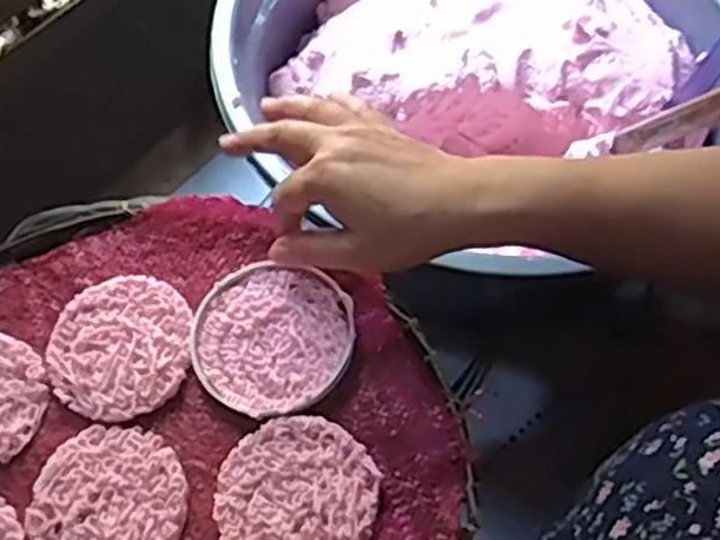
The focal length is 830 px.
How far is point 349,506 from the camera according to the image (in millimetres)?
408

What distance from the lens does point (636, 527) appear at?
0.34 meters

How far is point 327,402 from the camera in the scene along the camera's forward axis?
1.443 ft

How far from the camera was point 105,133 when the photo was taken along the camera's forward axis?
72.7 centimetres

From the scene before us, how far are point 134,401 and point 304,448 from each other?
95mm

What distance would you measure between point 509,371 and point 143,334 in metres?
0.31

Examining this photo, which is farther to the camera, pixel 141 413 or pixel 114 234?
pixel 114 234

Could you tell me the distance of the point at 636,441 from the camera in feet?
1.27

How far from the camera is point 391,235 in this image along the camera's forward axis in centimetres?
40.1

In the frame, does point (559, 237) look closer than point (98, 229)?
Yes

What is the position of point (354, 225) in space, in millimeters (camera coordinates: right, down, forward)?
(-3, -22, 406)

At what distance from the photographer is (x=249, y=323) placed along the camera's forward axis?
0.45m

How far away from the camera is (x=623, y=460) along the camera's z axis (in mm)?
385

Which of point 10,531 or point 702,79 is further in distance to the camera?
point 702,79

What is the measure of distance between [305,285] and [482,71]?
1.018 feet

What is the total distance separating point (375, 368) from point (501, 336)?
9.06 inches

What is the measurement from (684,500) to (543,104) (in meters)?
0.42

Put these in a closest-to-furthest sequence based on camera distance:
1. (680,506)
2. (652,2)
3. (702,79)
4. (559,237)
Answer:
(680,506) → (559,237) → (702,79) → (652,2)

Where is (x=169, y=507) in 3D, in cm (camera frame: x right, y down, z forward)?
(-9.6, 11.9, 41.4)

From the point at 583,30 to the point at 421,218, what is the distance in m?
0.36

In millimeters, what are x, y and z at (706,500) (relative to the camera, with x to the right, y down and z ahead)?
(131, 87, 321)

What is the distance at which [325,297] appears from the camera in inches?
18.00

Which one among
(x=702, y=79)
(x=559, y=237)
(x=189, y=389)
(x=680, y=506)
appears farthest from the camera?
(x=702, y=79)
